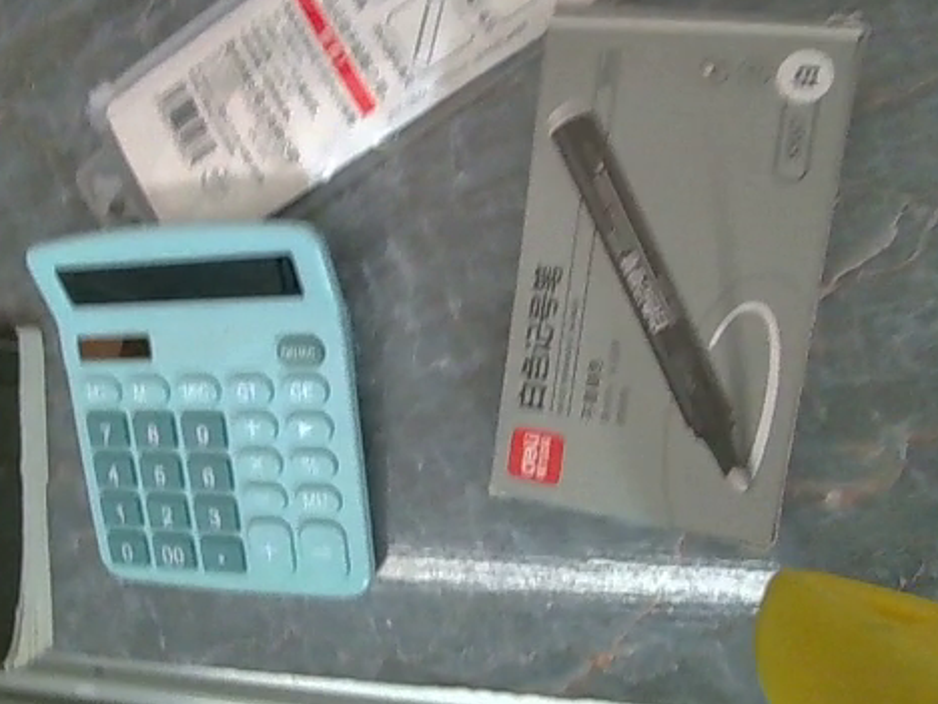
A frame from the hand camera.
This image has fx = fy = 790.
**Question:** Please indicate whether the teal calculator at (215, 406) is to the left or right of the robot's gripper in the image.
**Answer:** left

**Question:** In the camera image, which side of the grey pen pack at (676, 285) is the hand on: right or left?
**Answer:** left

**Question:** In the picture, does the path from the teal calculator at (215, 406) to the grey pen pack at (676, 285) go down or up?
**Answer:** up

